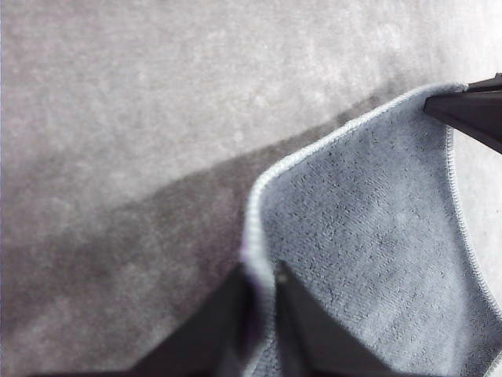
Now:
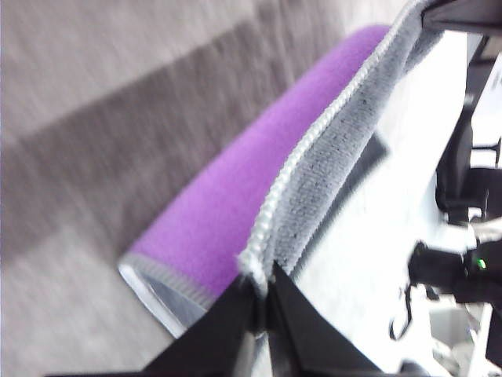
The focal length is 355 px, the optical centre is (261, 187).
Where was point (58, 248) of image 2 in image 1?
out of view
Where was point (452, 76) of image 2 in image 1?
out of view
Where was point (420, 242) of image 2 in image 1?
out of view
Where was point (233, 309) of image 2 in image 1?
on the gripper
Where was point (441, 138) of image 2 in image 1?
out of view
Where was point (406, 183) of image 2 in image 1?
out of view
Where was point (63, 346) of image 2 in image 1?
out of view
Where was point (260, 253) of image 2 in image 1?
moved
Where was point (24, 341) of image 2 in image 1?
out of view
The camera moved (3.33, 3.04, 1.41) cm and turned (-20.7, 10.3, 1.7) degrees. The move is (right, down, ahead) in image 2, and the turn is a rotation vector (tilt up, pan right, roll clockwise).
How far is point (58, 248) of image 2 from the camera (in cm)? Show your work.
In image 1: out of view, so can't triangulate
Depth by eye ~ 13.3 cm
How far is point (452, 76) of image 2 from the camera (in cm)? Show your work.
In image 1: out of view, so can't triangulate
Depth by eye ~ 61.5 cm
